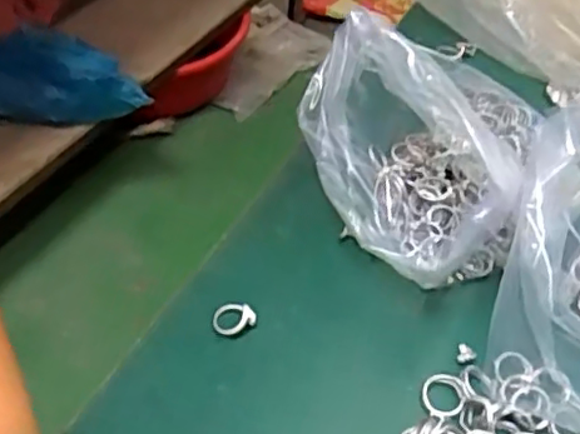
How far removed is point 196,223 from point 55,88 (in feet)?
1.10

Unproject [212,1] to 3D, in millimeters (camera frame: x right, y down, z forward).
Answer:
(-164, -457, 1589)

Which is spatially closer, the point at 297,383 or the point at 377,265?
the point at 297,383

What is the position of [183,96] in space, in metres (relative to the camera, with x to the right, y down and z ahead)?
(-0.202, -0.228, 1.424)

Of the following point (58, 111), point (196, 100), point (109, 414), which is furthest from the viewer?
point (196, 100)

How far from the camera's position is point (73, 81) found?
1161mm

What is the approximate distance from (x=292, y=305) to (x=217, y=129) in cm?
114.9

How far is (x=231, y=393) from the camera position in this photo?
0.37 m

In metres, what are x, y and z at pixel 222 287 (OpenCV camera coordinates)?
(-0.037, 0.038, 0.406)

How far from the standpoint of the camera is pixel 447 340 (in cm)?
40.1

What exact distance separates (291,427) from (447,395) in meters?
0.08

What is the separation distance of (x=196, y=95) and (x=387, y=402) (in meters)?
1.13

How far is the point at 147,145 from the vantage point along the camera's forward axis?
1495 mm

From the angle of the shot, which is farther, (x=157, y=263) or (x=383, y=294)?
(x=157, y=263)

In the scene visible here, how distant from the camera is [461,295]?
42.5 cm

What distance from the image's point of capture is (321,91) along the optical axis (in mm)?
442

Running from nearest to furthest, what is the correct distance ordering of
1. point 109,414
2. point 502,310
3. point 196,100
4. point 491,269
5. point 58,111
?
1. point 109,414
2. point 502,310
3. point 491,269
4. point 58,111
5. point 196,100

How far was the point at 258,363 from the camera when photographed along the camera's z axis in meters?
0.38

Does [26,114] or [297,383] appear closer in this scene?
[297,383]

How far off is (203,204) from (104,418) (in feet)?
3.38

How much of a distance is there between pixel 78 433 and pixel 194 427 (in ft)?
0.17

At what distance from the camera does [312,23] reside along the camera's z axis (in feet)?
5.59

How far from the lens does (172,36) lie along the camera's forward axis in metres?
1.60
